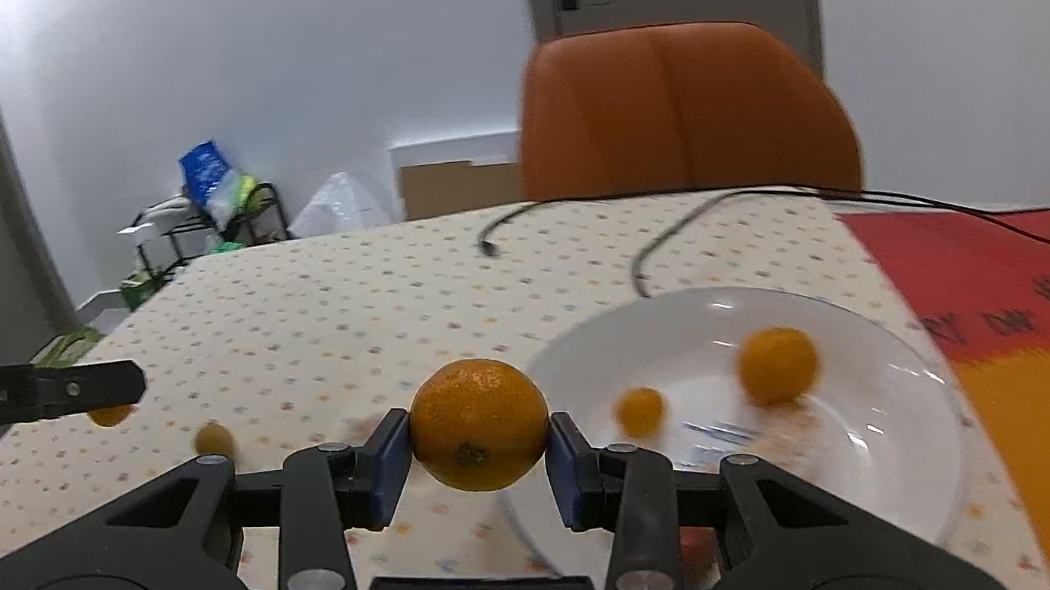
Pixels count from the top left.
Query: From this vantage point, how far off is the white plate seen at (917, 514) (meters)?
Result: Around 0.156 meters
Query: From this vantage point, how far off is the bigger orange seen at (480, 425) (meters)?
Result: Around 0.124 meters
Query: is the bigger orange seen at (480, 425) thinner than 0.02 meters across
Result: No
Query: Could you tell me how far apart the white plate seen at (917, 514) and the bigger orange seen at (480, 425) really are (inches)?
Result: Around 7.1 inches
